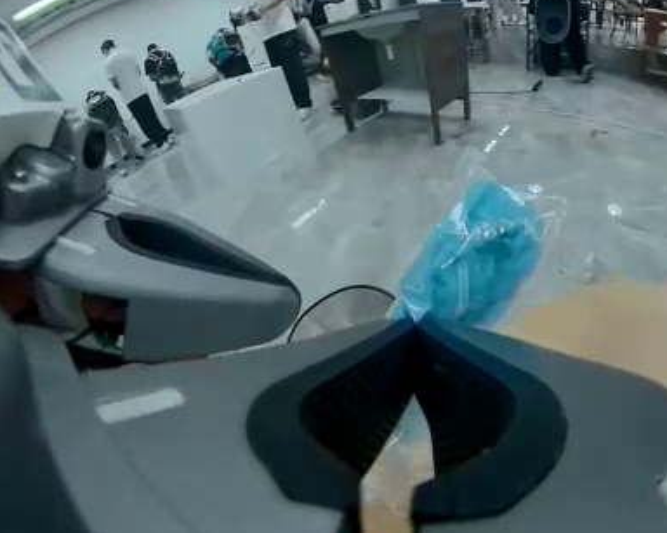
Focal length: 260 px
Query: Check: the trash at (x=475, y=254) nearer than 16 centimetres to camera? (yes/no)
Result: yes
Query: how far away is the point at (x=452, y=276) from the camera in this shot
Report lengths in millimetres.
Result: 107 millimetres
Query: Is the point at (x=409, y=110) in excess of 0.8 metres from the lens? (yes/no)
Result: yes
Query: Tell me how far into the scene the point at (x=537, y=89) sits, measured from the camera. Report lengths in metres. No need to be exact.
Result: 1.34 metres
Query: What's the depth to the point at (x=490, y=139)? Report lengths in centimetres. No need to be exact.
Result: 111 centimetres
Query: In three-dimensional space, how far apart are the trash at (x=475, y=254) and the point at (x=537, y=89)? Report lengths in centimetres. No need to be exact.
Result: 241 centimetres
